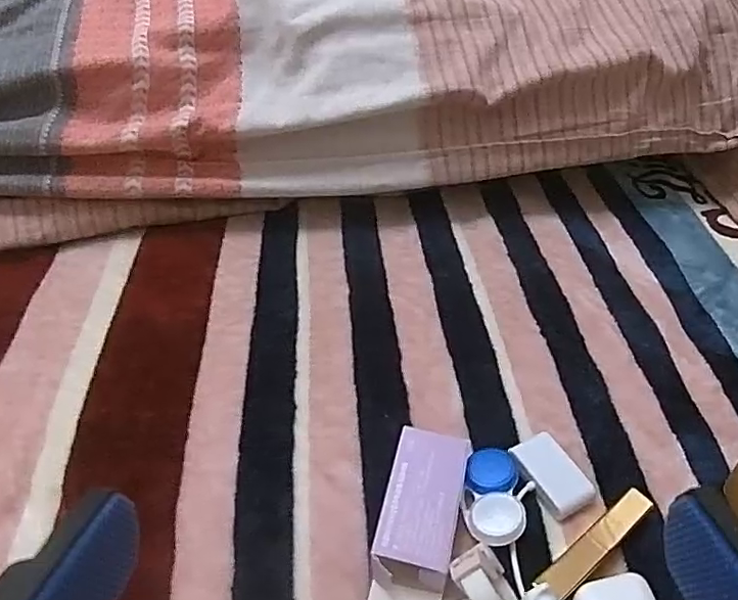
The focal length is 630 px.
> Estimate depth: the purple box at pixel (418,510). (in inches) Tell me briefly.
The purple box at pixel (418,510) has a depth from the camera of 11.8 inches.
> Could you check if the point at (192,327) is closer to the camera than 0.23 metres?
No.
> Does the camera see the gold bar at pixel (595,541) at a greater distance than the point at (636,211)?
No.
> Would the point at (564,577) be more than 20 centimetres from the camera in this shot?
Yes.
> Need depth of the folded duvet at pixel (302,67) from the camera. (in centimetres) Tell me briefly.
The depth of the folded duvet at pixel (302,67) is 52.1 centimetres.
